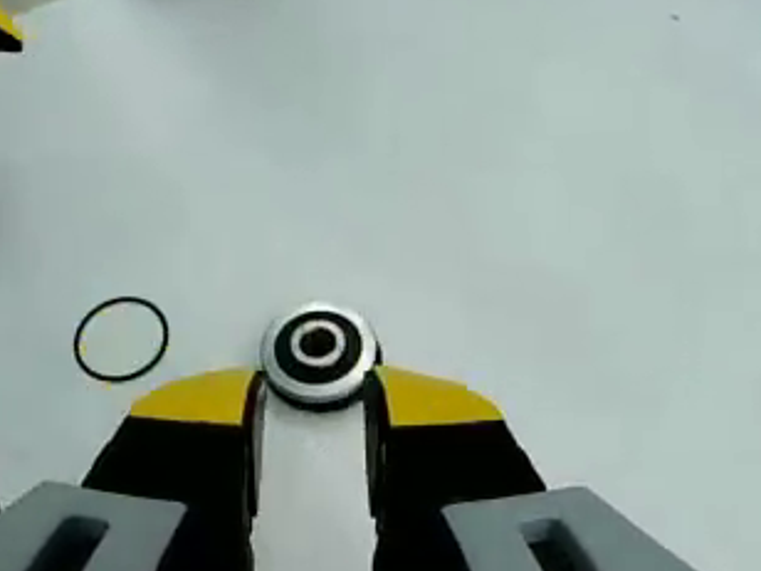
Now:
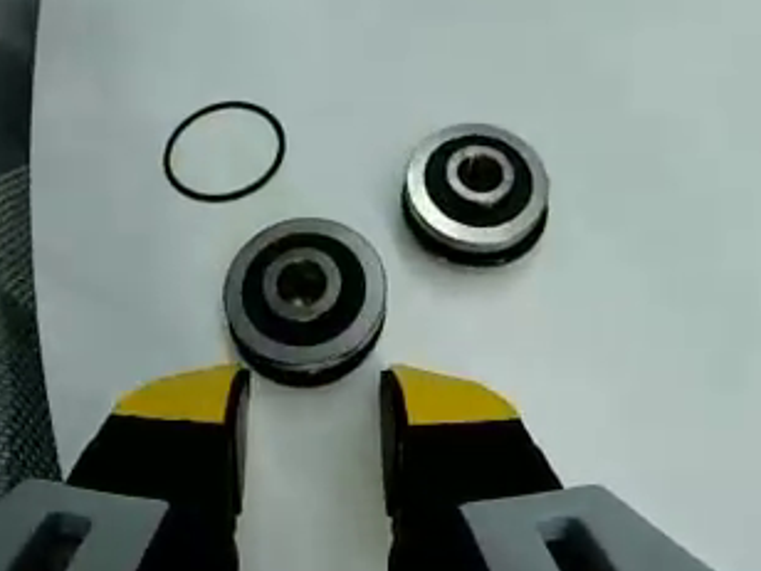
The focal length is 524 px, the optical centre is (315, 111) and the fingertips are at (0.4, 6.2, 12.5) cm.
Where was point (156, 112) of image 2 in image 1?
[63, 304]
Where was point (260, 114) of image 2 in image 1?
[146, 307]
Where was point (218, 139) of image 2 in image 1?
[115, 330]
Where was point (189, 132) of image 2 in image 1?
[91, 324]
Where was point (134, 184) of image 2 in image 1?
[52, 369]
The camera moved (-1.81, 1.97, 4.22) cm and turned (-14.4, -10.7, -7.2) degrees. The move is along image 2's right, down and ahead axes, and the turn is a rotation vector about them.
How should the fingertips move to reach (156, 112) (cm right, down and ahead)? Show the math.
Match in image 1: (63, 304)
Lens distortion: too large to triangulate
Depth: about 19.9 cm
Right of the camera: about -6.2 cm
Down from the camera: about 0.0 cm
Offset = (right, down, depth) - fingertips = (-6.2, 0.0, 19.9) - (0.4, 6.2, 12.5) = (-6.6, -6.2, 7.4) cm
Would closing now pinch that exact spot? no
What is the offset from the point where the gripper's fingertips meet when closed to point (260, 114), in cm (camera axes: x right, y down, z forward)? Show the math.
Match in image 1: (146, 307)
Lens distortion: too large to triangulate
Depth: about 19.3 cm
Right of the camera = (x - centre x) * depth / focal length = (260 - 315) * 19.3 / 524 = -2.0 cm
Down from the camera = (y - centre y) * depth / focal length = (114 - 111) * 19.3 / 524 = 0.1 cm
Offset = (right, down, depth) - fingertips = (-2.0, 0.1, 19.3) - (0.4, 6.2, 12.5) = (-2.4, -6.1, 6.8) cm
Would closing now pinch that exact spot? no
